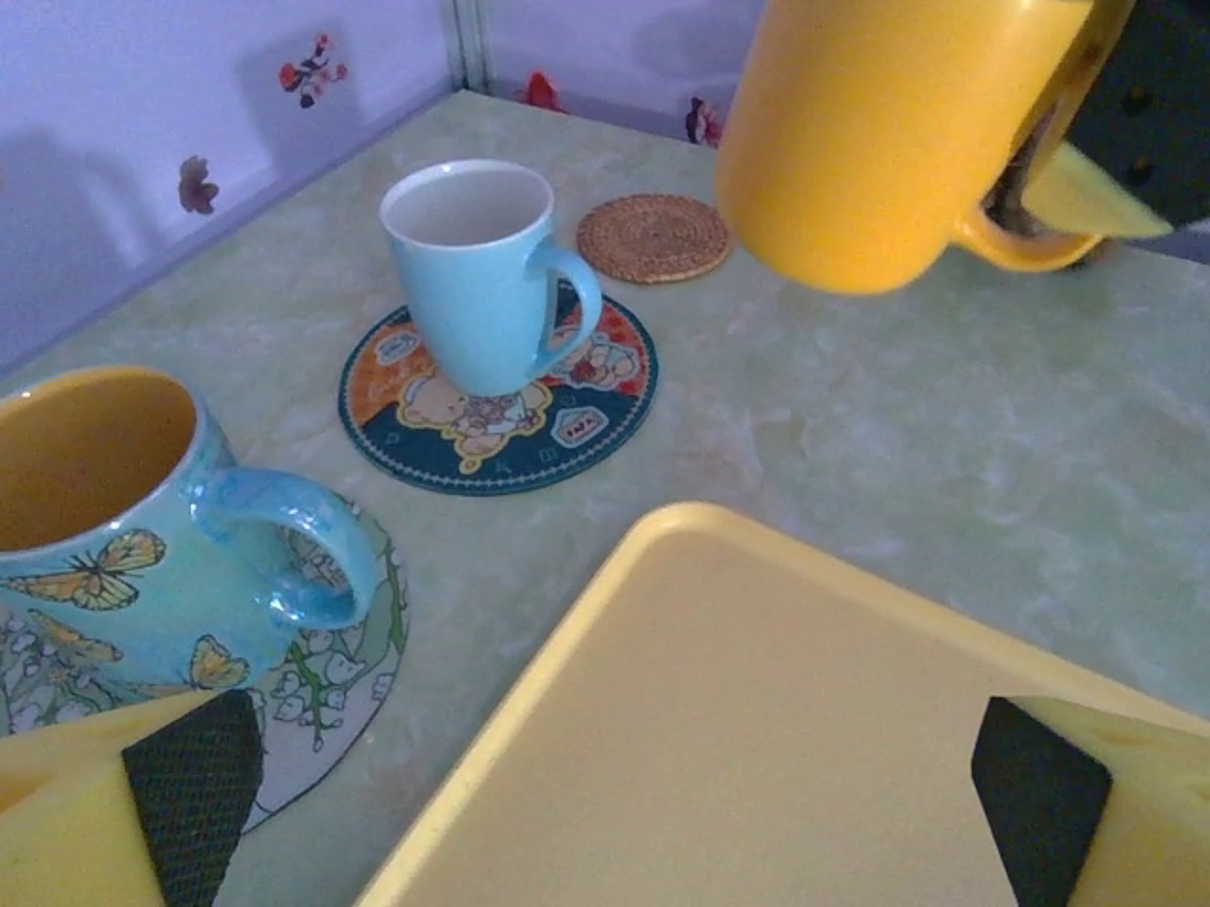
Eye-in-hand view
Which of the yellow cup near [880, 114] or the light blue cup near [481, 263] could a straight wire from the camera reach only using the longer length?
The light blue cup
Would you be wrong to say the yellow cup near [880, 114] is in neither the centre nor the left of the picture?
No
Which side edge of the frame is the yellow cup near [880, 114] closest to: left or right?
Right
